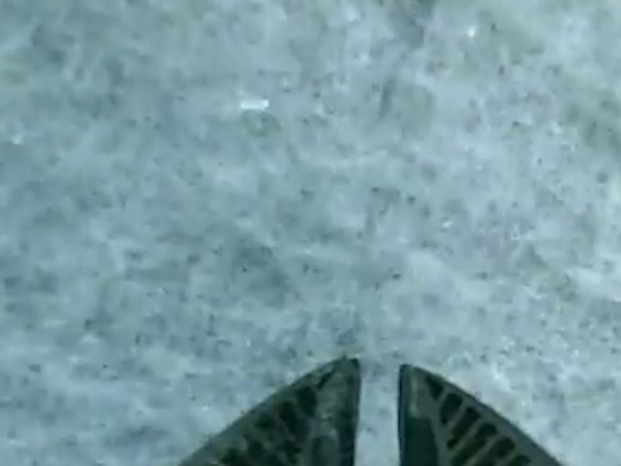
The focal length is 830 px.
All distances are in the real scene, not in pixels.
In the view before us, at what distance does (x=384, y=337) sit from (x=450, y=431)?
0.028 metres

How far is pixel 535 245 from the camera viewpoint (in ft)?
0.433

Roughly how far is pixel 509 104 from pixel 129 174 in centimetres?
6.2

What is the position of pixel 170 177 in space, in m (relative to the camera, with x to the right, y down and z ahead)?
(-0.022, -0.009, 0.137)

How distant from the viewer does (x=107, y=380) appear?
13.4cm

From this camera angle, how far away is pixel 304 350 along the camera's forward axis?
0.133 m

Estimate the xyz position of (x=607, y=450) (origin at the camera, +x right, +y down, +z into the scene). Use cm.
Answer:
(4.7, 3.5, 12.8)

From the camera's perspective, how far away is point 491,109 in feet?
0.442

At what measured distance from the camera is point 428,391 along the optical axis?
115 millimetres

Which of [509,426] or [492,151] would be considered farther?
[492,151]

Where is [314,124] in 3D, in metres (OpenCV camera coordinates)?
(0.001, -0.018, 0.137)

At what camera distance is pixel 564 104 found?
13.4 cm

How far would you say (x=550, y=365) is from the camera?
130 mm

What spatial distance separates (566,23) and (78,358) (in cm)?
9.5

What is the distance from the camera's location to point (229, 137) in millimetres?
137

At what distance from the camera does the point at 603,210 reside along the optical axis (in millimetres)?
132

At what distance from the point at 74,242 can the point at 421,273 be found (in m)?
0.054

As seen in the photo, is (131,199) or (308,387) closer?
(308,387)

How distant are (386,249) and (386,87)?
27 millimetres

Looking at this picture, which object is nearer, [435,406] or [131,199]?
[435,406]

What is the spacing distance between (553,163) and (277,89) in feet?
0.154
